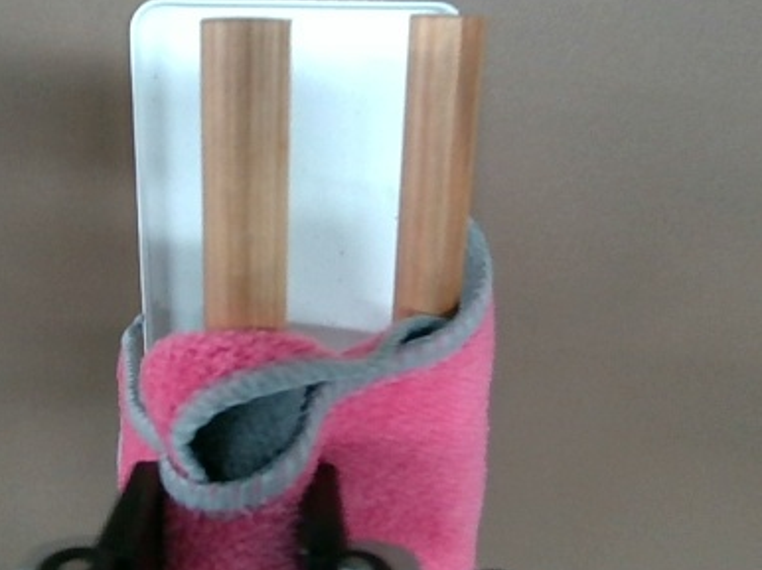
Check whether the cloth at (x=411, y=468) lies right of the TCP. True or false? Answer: true
